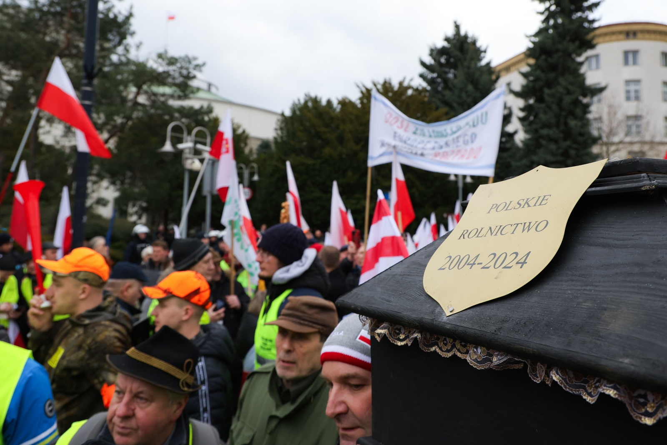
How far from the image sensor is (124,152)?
92.9 feet

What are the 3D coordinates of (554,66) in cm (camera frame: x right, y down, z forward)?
(1113, -782, 2667)

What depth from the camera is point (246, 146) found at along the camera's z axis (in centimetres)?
5312

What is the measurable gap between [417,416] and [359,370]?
683 mm

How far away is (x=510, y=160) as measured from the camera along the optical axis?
28.6 m

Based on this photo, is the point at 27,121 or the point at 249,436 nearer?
the point at 249,436

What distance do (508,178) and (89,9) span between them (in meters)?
6.40

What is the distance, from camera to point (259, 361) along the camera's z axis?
3643 millimetres

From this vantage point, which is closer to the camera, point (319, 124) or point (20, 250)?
point (20, 250)

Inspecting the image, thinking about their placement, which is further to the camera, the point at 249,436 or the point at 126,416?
the point at 249,436

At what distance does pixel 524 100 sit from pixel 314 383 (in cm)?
2814

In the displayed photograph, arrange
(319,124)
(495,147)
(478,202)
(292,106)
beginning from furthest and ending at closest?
(292,106)
(319,124)
(495,147)
(478,202)

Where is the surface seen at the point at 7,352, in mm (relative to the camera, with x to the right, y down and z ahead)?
(-1414, 562, 2299)

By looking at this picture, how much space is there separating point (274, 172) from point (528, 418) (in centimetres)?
3594

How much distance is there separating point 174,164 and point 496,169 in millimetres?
19219

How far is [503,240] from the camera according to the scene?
3.64 feet

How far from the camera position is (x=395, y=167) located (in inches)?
267

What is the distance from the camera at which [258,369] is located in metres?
3.02

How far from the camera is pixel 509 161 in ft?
93.9

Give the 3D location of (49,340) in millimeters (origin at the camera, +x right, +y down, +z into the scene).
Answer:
(-2000, 835, 3738)

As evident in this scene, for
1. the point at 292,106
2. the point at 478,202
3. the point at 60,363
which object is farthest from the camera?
the point at 292,106

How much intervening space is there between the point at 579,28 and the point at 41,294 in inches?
1110

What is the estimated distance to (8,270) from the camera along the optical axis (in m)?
6.21
